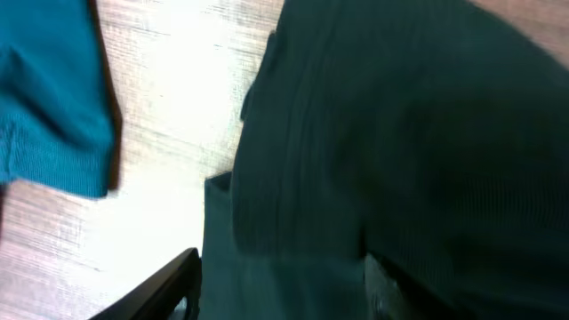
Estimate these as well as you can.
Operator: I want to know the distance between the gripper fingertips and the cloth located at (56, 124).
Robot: Around 0.126 metres
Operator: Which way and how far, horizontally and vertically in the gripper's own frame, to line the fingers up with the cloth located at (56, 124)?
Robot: 0.108 metres left and 0.028 metres up
